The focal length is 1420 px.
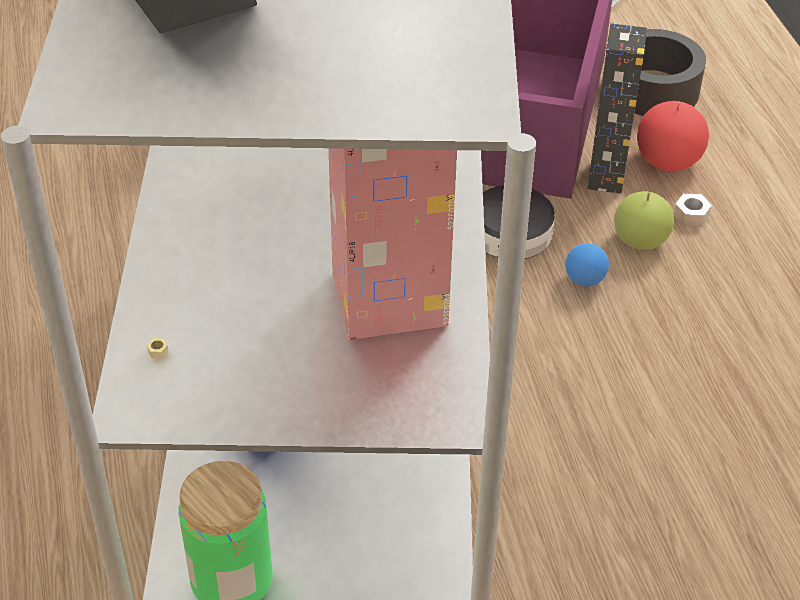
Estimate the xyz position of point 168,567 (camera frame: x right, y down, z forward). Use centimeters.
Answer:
(-19.1, 22.1, 117.4)

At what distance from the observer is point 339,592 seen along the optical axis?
45.62 inches

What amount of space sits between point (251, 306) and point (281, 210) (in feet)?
0.345

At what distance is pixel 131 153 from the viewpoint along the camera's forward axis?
1.559m

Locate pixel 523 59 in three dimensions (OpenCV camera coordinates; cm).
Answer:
(14.6, -28.5, 168.4)

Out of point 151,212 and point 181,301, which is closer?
point 181,301

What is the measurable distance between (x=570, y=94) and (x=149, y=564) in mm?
763

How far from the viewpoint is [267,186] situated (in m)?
1.119

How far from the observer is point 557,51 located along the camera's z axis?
168.7cm

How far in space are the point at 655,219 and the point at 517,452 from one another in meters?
0.303

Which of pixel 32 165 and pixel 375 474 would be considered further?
pixel 375 474

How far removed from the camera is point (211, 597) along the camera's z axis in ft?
3.700

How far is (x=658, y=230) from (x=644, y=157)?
0.460 ft

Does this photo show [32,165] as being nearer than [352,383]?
Yes

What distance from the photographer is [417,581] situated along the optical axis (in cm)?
116.7

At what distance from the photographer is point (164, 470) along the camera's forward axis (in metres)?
1.245

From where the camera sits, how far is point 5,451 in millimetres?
1266
